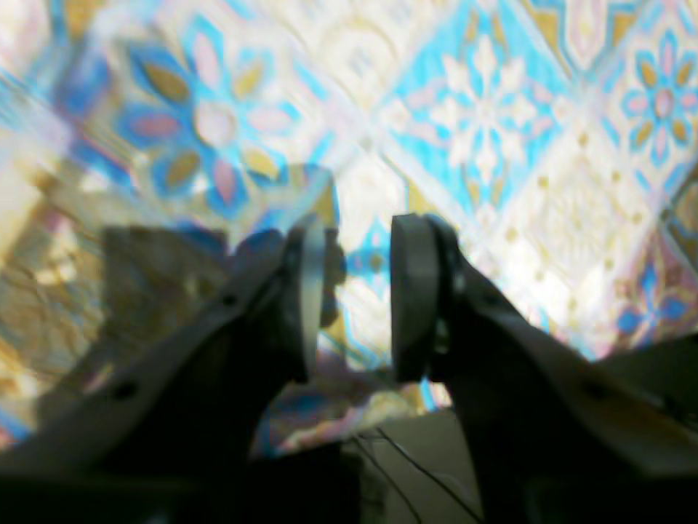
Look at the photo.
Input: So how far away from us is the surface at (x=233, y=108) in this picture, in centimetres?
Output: 15.5
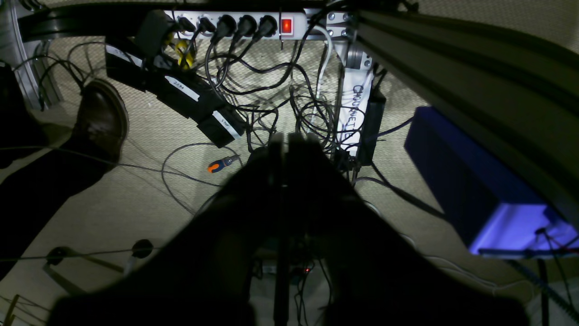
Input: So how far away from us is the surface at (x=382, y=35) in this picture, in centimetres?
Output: 36.7
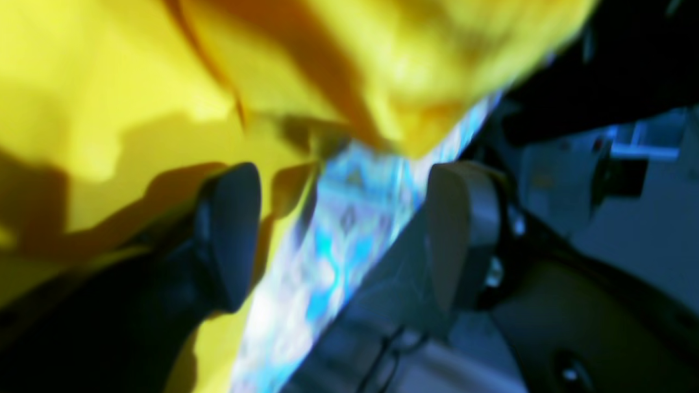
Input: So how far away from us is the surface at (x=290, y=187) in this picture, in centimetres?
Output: 16.4
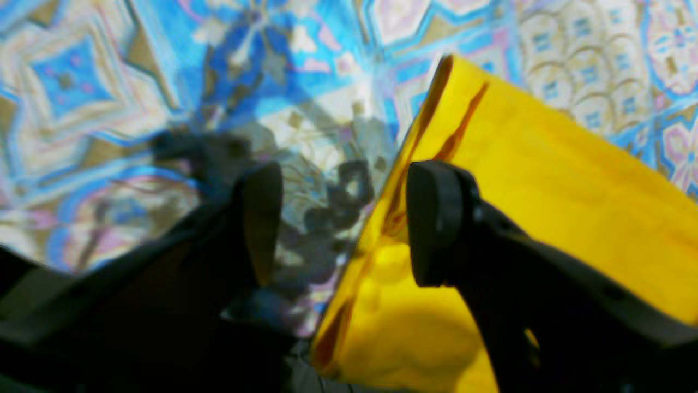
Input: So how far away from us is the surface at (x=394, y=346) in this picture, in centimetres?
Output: 17.1
